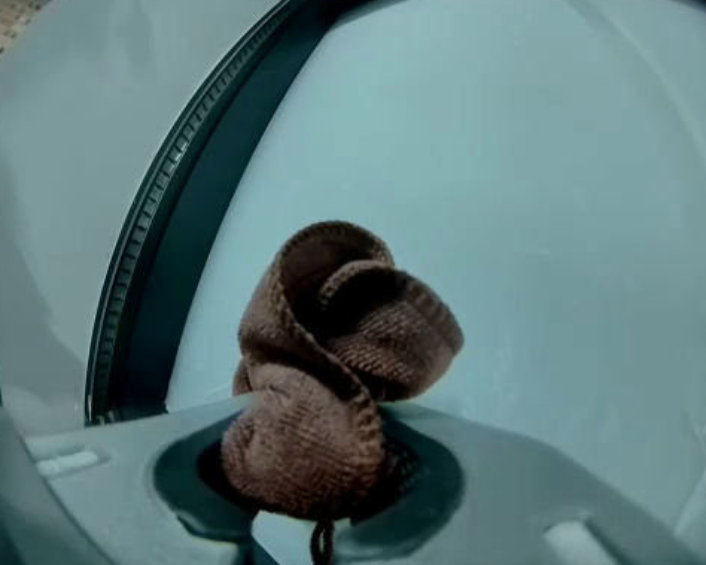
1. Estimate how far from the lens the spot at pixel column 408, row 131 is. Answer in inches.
5.6
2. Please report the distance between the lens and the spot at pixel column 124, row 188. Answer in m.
0.182
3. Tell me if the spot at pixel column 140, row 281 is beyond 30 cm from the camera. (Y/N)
N
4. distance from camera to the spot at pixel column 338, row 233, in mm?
81
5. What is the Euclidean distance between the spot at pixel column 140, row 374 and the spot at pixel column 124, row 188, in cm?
23.4
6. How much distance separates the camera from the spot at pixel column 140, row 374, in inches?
6.9
